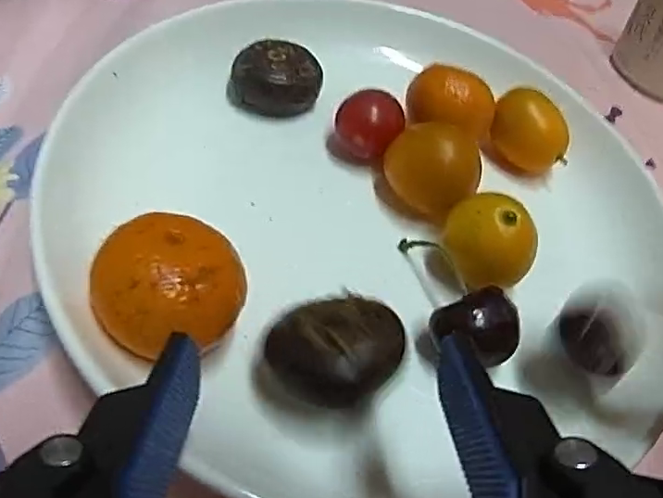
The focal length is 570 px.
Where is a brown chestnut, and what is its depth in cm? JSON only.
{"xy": [335, 351], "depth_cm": 15.4}
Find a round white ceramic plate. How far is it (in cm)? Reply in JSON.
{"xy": [168, 129], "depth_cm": 23.0}
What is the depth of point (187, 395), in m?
0.108
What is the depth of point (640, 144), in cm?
30.6
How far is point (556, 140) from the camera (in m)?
0.244
